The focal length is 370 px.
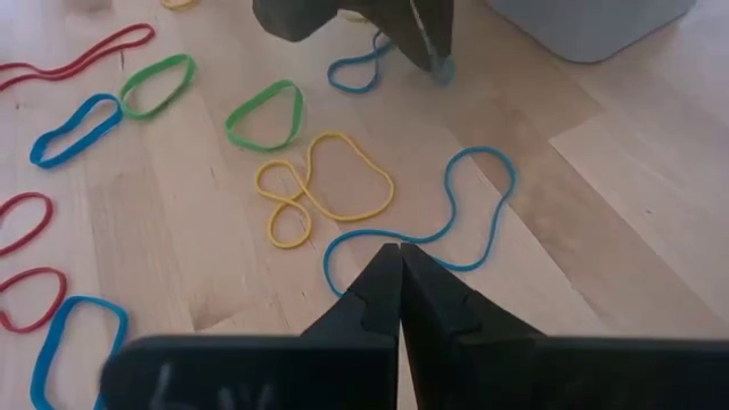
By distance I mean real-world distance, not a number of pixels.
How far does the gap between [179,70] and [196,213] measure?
0.14m

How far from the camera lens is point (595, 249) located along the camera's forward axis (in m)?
0.20

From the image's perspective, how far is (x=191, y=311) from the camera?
201 mm

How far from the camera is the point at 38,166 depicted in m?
0.26

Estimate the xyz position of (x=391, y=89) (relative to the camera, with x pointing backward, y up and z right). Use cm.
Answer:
(-26.5, 8.4, 2.0)

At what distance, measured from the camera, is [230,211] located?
0.753 feet

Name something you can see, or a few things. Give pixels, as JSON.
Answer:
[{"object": "long blue band", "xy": [453, 207]}]

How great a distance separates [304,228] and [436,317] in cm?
15.6

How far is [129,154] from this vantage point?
261 millimetres

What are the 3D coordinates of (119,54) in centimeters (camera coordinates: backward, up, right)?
(-31.7, 13.2, -21.2)

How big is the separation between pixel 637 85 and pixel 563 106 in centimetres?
5.3

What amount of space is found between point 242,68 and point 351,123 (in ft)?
0.36

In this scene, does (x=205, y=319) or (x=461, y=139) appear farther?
(x=461, y=139)

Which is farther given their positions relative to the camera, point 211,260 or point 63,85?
point 63,85

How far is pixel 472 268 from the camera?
19.7cm

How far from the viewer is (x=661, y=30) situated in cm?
26.5

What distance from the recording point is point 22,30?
35.0 cm
